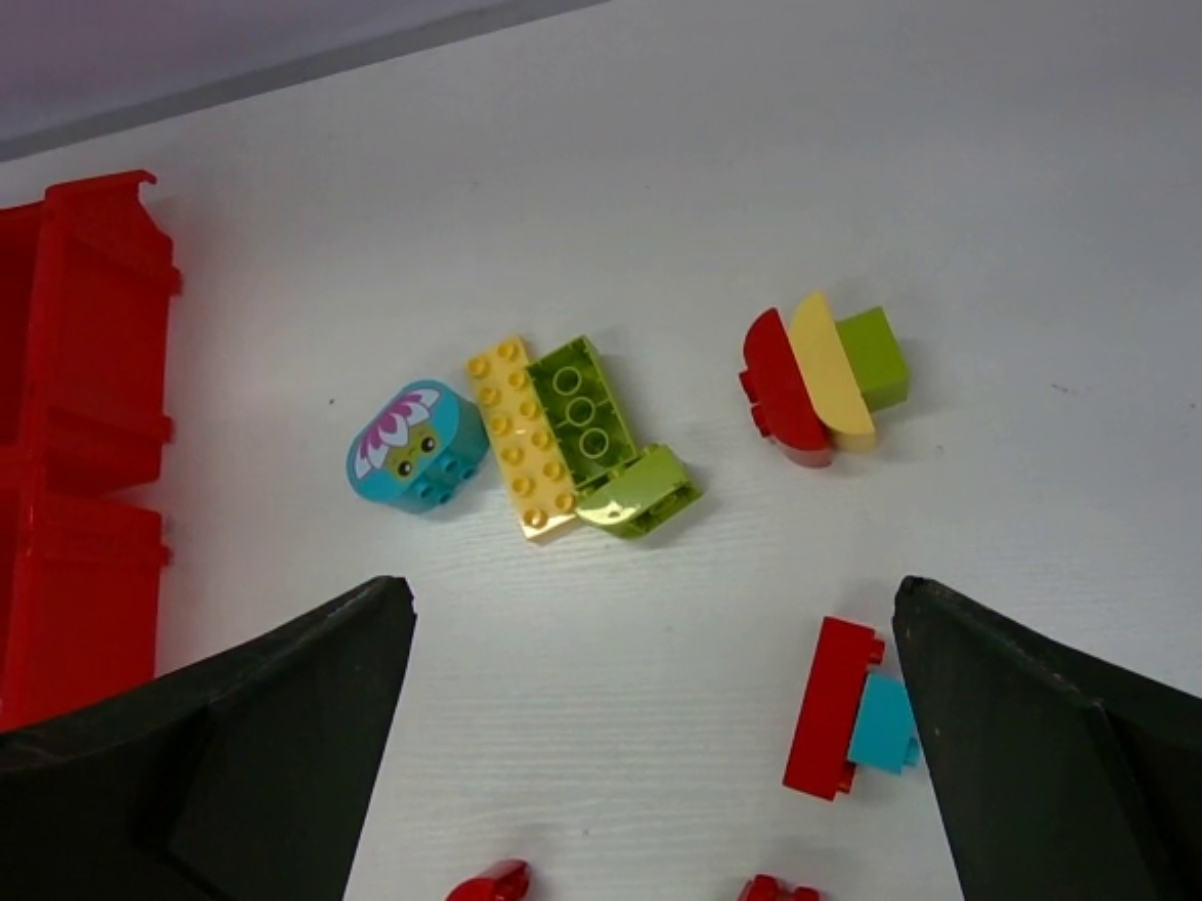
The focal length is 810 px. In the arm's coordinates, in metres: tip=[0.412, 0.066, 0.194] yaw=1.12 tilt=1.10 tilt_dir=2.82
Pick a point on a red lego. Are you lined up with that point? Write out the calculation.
Red lego: pixel (848, 650)
Going straight down, the gripper lands at: (773, 636)
Offset right in the image ≈ 0.030 m
Offset up in the image ≈ -0.008 m
Image right, in the arm's axes = (cos(yaw), sin(yaw)) = (cos(1.12), sin(1.12)) = (0.436, 0.900)
Image up, in the arm's axes = (-sin(yaw), cos(yaw)) = (-0.900, 0.436)
Move = offset right * image right + offset up * image up = 0.030 * (0.436, 0.900) + (-0.008) * (-0.900, 0.436) = (0.020, 0.024) m
New position = tip + move = (0.412, 0.066) + (0.020, 0.024) = (0.432, 0.090) m
Distance to move = sqrt(0.020^2 + 0.024^2) = 0.031 m
Lined up (within 0.02 m)? 0.031 >= 0.02, so no
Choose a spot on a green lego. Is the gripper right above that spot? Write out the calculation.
Green lego: pixel (867, 336)
Going straight down, the gripper lands at: (773, 636)
Offset right in the image ≈ 0.045 m
Offset up in the image ≈ 0.112 m
Image right, in the arm's axes = (cos(yaw), sin(yaw)) = (cos(1.12), sin(1.12)) = (0.436, 0.900)
Image up, in the arm's axes = (-sin(yaw), cos(yaw)) = (-0.900, 0.436)
Move = offset right * image right + offset up * image up = 0.045 * (0.436, 0.900) + 0.112 * (-0.900, 0.436) = (-0.081, 0.089) m
New position = tip + move = (0.412, 0.066) + (-0.081, 0.089) = (0.331, 0.155) m
Distance to move = sqrt((-0.081)^2 + 0.089^2) = 0.120 m
Lined up (within 0.02 m)? 0.120 >= 0.02, so no
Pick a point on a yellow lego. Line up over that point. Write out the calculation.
Yellow lego: pixel (543, 496)
Going straight down, the gripper lands at: (773, 636)
Offset right in the image ≈ -0.099 m
Offset up in the image ≈ 0.062 m
Image right, in the arm's axes = (cos(yaw), sin(yaw)) = (cos(1.12), sin(1.12)) = (0.436, 0.900)
Image up, in the arm's axes = (-sin(yaw), cos(yaw)) = (-0.900, 0.436)
Move = offset right * image right + offset up * image up = -0.099 * (0.436, 0.900) + 0.062 * (-0.900, 0.436) = (-0.099, -0.062) m
New position = tip + move = (0.412, 0.066) + (-0.099, -0.062) = (0.313, 0.004) m
Distance to move = sqrt((-0.099)^2 + (-0.062)^2) = 0.117 m
Lined up already (within 0.02 m)? 0.117 >= 0.02, so no
